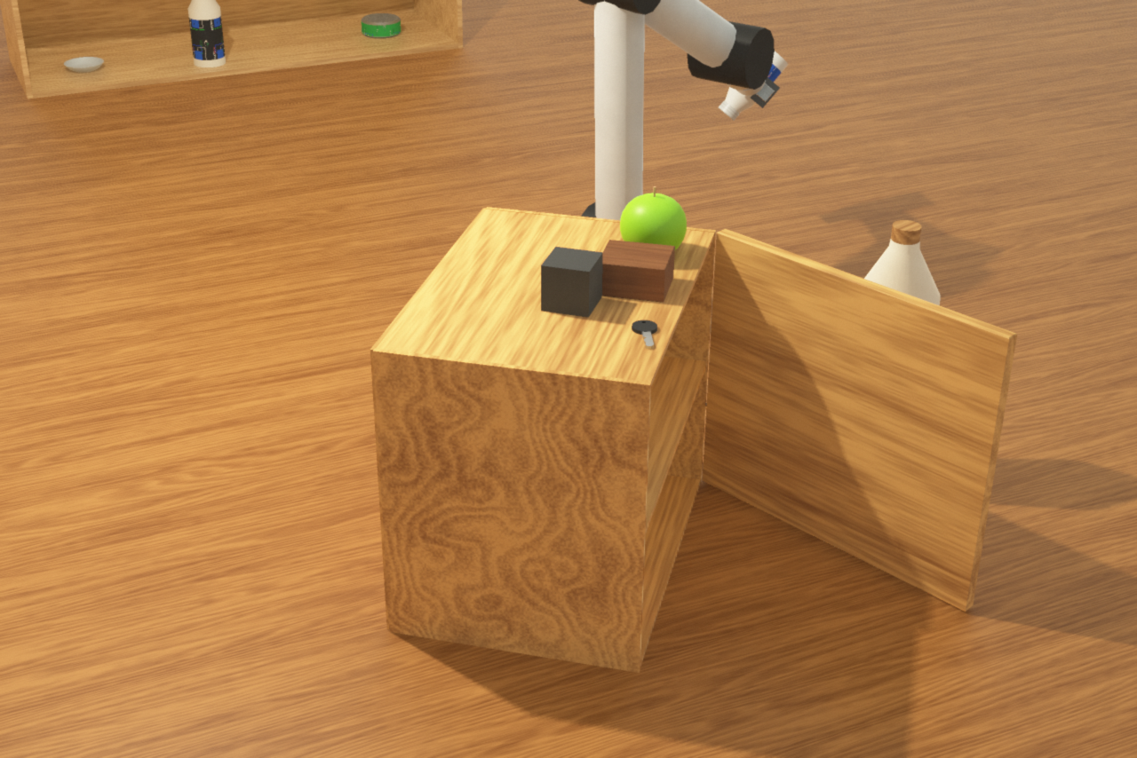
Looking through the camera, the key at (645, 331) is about 4.5 feet away.
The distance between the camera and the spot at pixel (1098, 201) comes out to 8.3 feet.
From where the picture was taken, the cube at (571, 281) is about 4.6 feet away.
